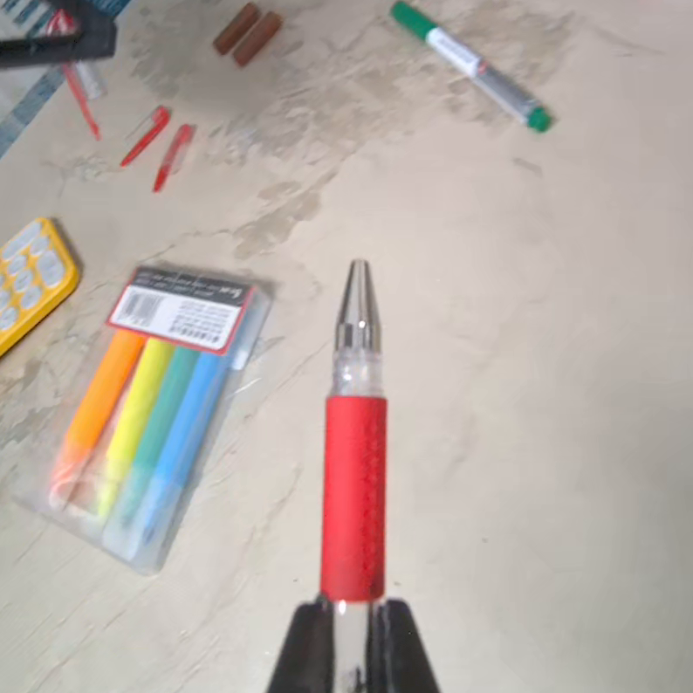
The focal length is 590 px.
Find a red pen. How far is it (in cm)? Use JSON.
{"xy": [181, 139], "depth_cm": 41.4}
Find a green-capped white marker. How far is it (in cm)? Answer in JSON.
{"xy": [496, 85], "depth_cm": 30.5}
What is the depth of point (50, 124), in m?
0.509
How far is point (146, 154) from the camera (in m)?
0.426
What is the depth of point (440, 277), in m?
0.281
